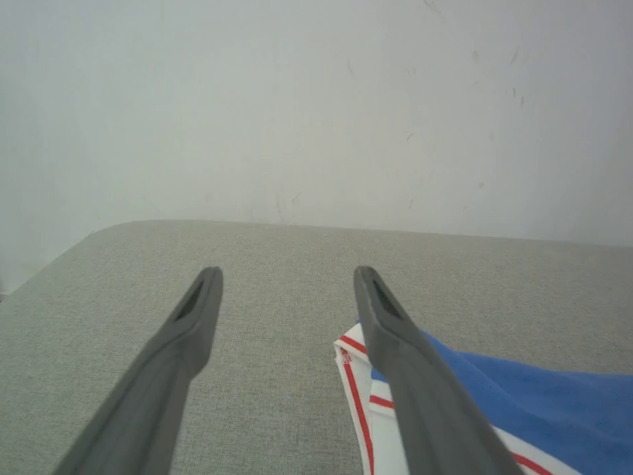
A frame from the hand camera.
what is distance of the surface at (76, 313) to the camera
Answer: 31.1 cm.
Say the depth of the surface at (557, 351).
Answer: 28.0 cm.
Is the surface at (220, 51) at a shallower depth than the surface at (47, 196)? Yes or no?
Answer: Yes.
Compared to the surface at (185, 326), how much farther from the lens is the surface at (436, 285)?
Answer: 28.5 cm.
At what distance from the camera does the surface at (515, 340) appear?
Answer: 28.9 cm.
